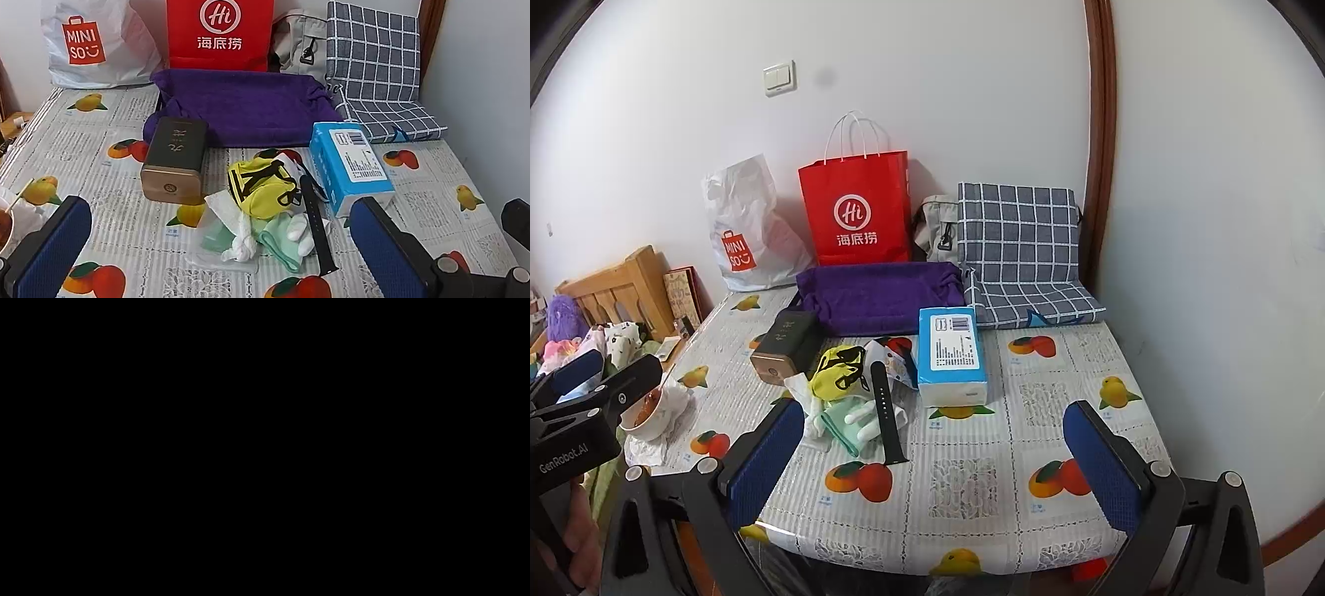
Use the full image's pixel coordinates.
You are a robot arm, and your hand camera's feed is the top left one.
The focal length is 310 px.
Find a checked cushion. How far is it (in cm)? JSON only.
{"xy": [375, 68], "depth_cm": 63.1}
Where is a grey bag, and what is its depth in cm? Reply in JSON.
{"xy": [300, 48], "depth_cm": 68.8}
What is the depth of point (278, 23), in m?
0.72
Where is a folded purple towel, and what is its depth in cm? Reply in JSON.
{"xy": [247, 108], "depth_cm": 61.7}
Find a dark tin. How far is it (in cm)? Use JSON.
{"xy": [174, 164], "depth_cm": 39.9}
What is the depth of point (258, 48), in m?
0.67
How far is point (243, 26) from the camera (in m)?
0.64
